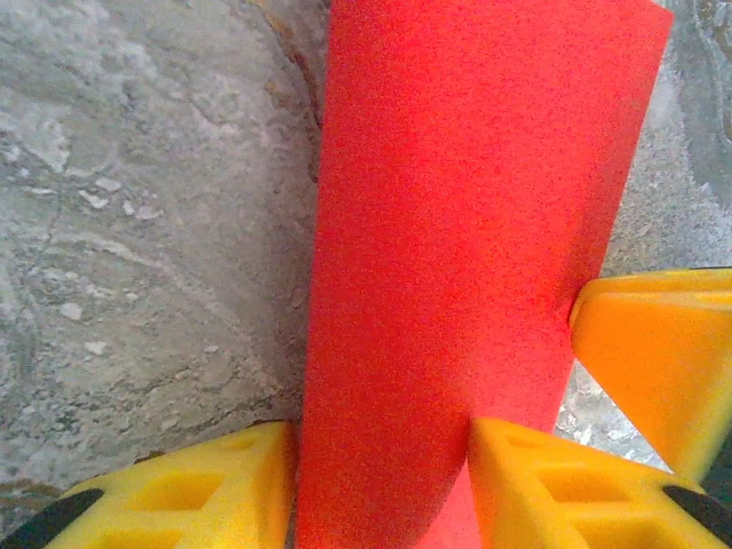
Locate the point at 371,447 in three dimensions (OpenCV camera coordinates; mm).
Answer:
(0, 32, 84)

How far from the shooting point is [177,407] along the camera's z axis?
0.079 metres

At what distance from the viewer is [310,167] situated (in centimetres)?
7.7

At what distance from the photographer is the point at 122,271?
68 mm

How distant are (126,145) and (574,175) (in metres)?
0.086

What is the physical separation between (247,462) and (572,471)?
0.169ft

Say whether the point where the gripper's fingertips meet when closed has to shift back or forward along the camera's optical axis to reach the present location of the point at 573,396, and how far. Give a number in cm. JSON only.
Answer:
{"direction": "forward", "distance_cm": 4.6}

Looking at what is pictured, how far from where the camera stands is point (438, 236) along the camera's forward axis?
0.079m

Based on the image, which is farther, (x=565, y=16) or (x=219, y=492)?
(x=565, y=16)

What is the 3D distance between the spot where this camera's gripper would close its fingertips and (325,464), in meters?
0.013

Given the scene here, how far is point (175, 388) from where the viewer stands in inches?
3.06

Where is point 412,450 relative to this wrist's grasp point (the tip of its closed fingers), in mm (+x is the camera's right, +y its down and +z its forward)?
(7, -1, -6)

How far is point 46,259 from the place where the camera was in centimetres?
6.3

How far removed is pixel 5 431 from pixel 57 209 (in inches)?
1.38

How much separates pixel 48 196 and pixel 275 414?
0.054 metres

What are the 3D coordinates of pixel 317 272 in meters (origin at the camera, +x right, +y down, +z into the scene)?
(-0.009, 0.000, 0.077)

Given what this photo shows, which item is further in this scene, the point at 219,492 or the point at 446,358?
the point at 446,358

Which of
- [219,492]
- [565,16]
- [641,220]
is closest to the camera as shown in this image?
[219,492]

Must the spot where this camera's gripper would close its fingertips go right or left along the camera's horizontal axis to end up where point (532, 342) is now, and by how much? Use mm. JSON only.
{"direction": "right", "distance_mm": 36}

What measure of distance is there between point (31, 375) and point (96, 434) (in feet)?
0.047

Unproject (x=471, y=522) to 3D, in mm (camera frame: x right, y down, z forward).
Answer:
(23, 57, 103)

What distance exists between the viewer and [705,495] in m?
0.060

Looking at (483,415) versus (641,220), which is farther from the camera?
(641,220)

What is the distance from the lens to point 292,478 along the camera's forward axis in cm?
9.4

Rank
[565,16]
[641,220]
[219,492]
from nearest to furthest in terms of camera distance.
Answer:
[219,492], [565,16], [641,220]

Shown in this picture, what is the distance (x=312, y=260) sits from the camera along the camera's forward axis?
78 millimetres

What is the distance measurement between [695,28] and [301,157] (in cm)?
11.2
